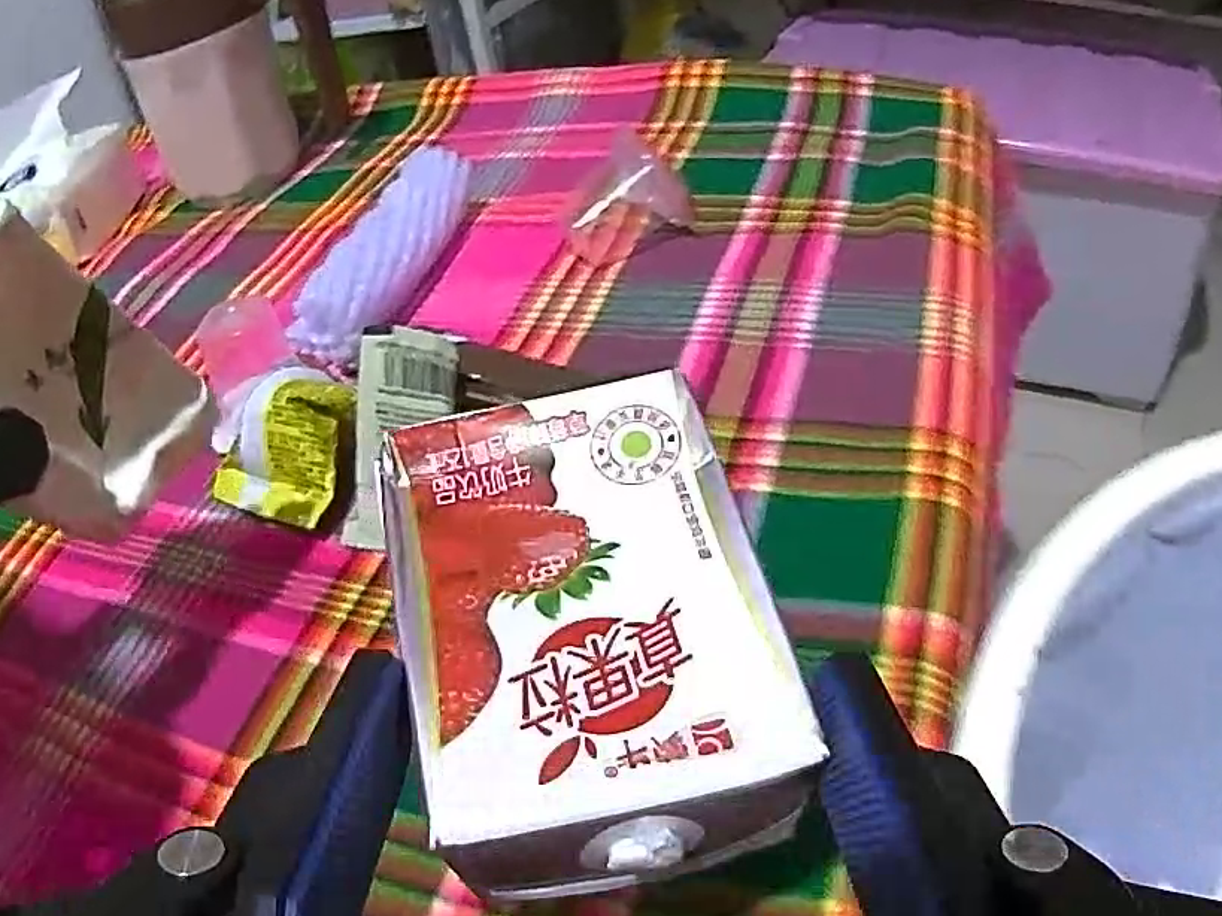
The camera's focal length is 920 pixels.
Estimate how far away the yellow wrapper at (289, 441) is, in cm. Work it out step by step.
Physical size: about 4.6 cm
Opposite edges: (271, 521), (306, 368)
Size in pixels = sqrt((306 - 271)^2 + (521 - 368)^2) = 157 px
Distance from the camera = focal length * physical size / size in pixels = 920 * 4.6 / 157 = 27.0 cm
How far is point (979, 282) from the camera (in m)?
0.300
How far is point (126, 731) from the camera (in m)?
0.212
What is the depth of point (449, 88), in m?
0.501
